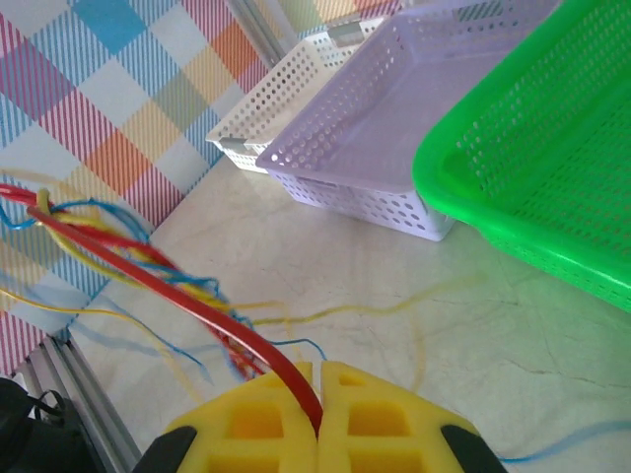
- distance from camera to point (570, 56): 33.5 centimeters.
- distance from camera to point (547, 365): 25.4 centimeters.
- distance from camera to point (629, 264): 17.4 centimeters.
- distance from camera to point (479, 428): 25.1 centimeters.
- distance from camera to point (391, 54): 58.3 centimeters.
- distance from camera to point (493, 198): 34.3 centimeters.
